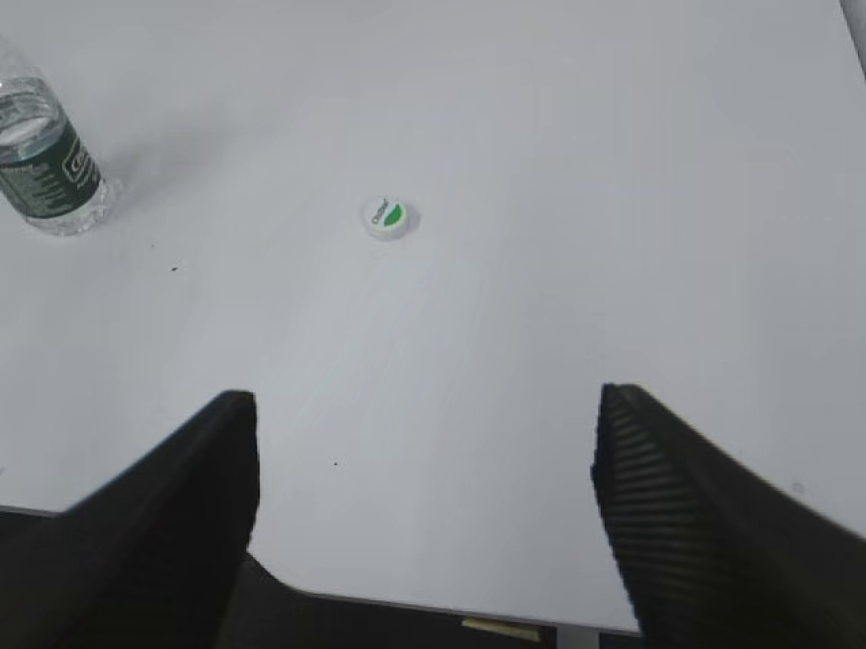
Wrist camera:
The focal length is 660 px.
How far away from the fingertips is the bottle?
Around 15.1 inches to the bottle.

